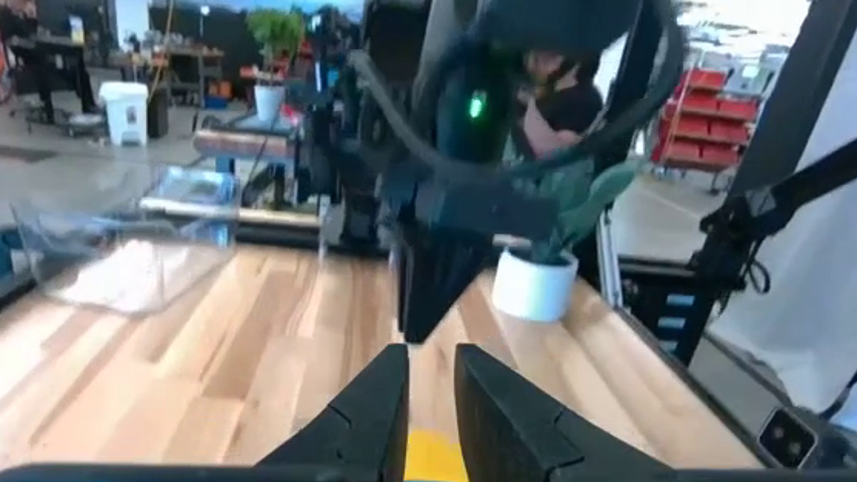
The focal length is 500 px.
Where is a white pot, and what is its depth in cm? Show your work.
Location: (533, 285)
Endpoints: (494, 284), (571, 288)
Size in the image = sqrt((571 - 494)**2 + (288 - 284)**2) = 77 px
True size ~ 9.6 cm
Depth = focal length * true size / size in the image = 500 * 9.6 / 77 = 62.3 cm
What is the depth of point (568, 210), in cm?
57.9
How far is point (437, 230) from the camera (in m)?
0.202
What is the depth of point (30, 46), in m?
4.112
